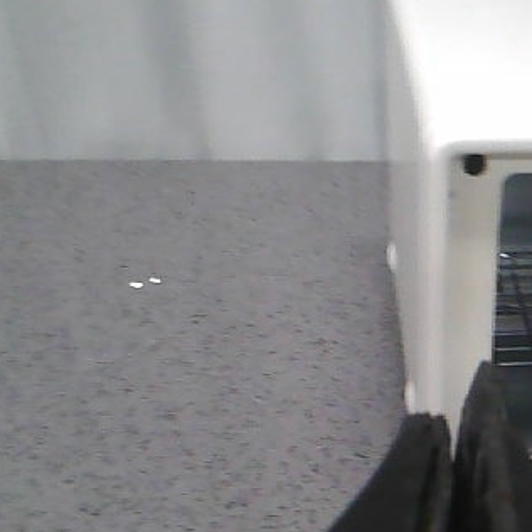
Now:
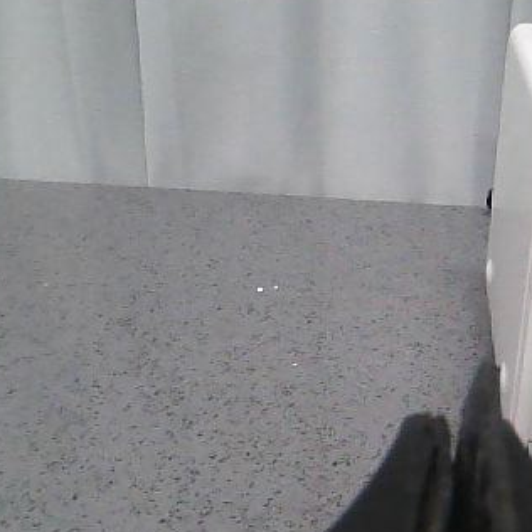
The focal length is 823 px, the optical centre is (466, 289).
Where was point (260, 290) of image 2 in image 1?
[136, 286]
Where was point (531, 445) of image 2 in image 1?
hidden
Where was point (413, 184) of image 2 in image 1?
[311, 139]
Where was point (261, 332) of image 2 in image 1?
[136, 341]
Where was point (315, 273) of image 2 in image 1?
[200, 258]
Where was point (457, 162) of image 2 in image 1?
[358, 112]
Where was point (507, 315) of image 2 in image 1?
[408, 324]
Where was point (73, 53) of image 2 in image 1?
out of view
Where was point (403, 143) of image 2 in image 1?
[294, 94]
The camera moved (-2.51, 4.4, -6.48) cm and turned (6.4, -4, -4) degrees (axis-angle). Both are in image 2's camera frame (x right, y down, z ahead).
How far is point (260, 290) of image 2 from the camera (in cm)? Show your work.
In image 1: (136, 286)
Lens distortion: small
With the camera's turn undone = (136, 286) rotated by (-6.4, 4, 4) degrees = (198, 357)
Disparity in y = 357 - 290 = 67 px
Pixels from centre = 357 - 289 = 68 px
Depth = (focal length · move down - pixels from centre · move ahead) / disparity = (823 · 4.4 - 68 · (-6.48)) / 67 = (3621.2 - (-440.64)) / 67 = 4061.84 / 67 = 60.6 cm
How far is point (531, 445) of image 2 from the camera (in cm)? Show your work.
In image 1: hidden, so can't triangulate
Estimated depth ≈ 40.5 cm
